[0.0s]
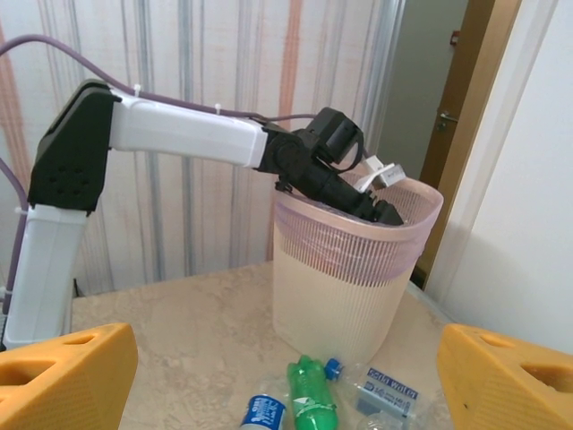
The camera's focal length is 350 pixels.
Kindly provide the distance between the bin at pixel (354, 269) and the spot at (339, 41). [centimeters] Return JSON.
{"answer_cm": 55.4}
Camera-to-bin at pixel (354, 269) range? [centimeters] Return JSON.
{"answer_cm": 50.8}
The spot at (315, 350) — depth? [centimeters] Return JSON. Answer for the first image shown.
{"answer_cm": 61.1}
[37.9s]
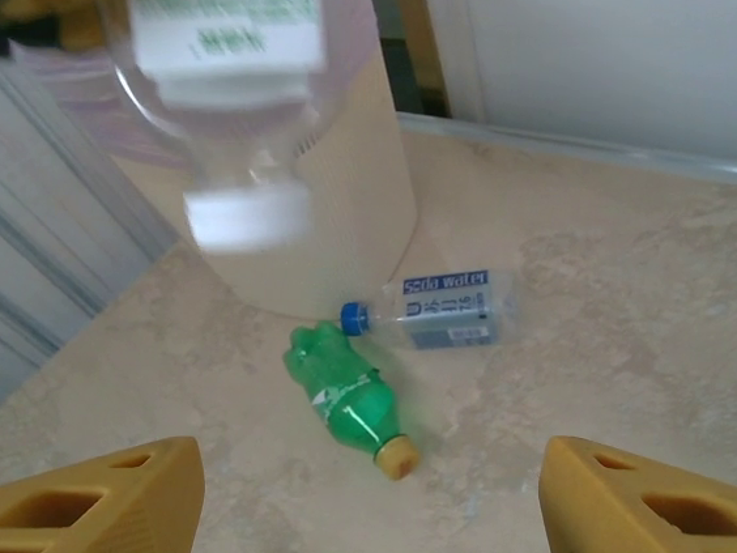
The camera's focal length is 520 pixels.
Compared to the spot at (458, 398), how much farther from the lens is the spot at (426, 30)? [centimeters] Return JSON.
{"answer_cm": 29.0}
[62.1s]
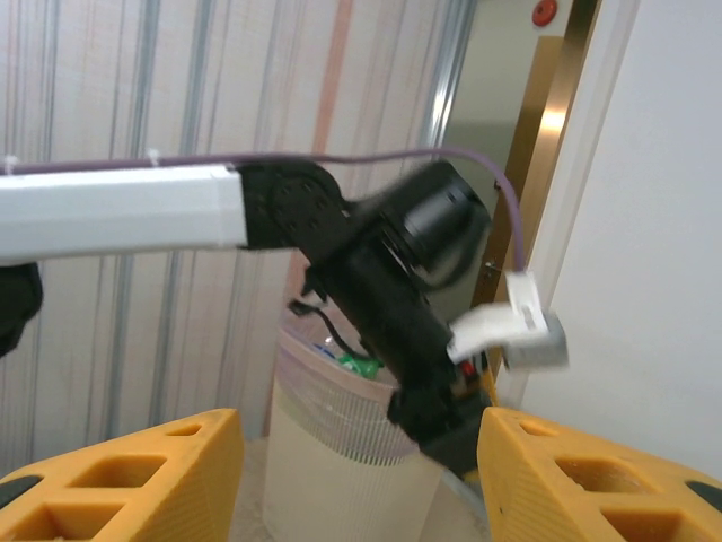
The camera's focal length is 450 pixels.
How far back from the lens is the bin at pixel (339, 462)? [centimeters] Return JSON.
{"answer_cm": 50.7}
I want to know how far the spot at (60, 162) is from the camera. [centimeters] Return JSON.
{"answer_cm": 61.6}
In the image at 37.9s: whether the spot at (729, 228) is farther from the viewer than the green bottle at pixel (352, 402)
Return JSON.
{"answer": true}
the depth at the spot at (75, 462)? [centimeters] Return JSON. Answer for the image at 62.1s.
{"answer_cm": 6.8}
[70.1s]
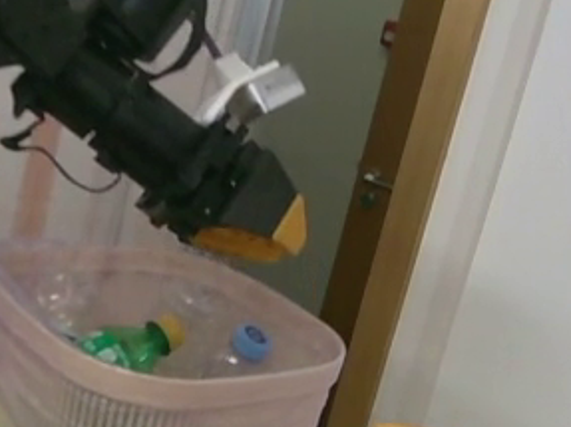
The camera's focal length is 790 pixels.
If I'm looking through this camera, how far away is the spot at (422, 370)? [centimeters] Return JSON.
{"answer_cm": 87.9}
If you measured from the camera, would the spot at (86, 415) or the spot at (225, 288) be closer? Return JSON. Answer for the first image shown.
{"answer": "spot at (86, 415)"}
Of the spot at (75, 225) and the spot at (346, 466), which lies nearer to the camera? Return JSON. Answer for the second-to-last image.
{"answer": "spot at (75, 225)"}
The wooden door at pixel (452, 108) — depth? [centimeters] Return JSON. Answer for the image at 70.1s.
{"answer_cm": 86.2}
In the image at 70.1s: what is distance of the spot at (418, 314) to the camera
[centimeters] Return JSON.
{"answer_cm": 88.6}
